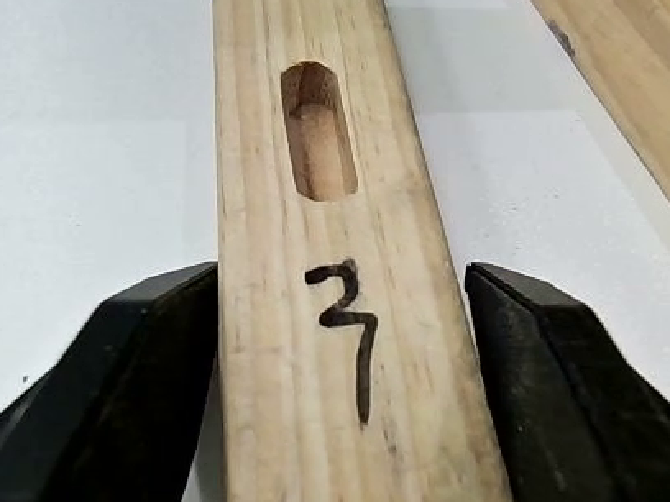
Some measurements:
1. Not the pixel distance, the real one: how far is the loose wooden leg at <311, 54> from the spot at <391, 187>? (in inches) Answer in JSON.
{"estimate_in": 1.5}
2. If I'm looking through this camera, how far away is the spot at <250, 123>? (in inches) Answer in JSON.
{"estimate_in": 3.9}
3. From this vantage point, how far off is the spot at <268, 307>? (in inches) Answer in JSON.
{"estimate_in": 3.2}
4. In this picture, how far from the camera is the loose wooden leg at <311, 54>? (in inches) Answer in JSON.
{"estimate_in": 4.2}
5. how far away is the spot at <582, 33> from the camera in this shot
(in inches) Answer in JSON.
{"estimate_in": 5.9}
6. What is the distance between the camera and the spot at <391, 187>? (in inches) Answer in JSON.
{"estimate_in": 3.6}
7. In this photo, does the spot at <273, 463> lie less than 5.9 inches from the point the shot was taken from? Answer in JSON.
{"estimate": true}
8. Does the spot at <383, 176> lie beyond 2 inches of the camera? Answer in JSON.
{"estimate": true}
